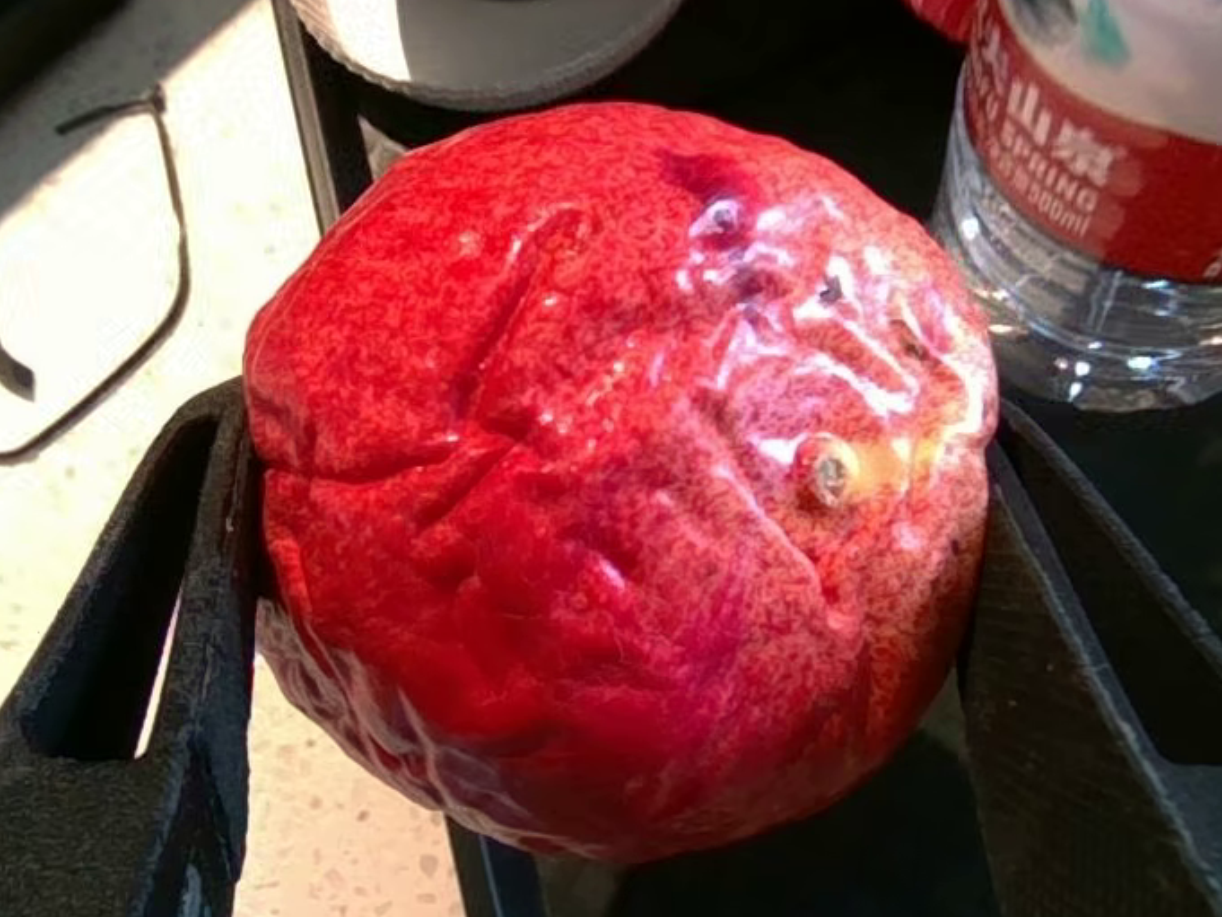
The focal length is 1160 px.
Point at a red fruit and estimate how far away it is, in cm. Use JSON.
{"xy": [621, 363], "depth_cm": 8.4}
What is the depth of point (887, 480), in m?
0.09
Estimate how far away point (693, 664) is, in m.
0.08
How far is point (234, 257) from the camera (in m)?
0.28
